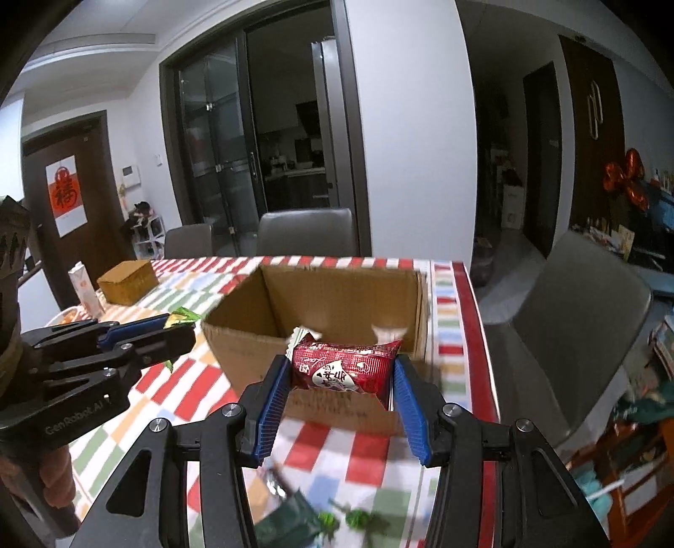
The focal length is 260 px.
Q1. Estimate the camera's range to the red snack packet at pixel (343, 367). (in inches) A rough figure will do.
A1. 4 inches

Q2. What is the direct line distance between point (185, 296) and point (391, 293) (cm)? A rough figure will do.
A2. 59 centimetres

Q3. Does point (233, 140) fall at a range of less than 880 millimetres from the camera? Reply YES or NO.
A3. NO

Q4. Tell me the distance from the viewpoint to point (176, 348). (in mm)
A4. 129 millimetres

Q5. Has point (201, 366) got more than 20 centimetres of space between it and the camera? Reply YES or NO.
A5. YES

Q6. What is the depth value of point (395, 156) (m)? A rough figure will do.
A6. 1.20 metres

